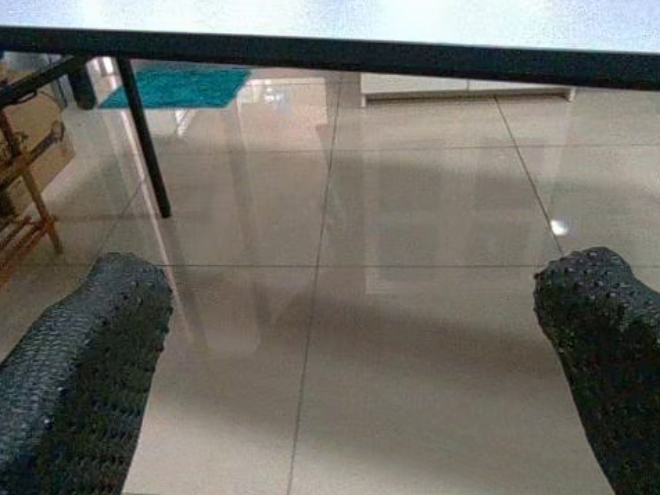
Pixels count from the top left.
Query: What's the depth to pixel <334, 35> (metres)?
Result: 0.356 m
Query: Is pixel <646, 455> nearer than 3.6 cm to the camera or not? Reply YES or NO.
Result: NO
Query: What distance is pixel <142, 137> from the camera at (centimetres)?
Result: 122.3 cm
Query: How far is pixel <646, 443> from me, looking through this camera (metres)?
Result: 0.075 m
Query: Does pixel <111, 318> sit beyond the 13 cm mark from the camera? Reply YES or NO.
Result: NO
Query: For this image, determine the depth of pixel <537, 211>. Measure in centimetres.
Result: 127.8 cm
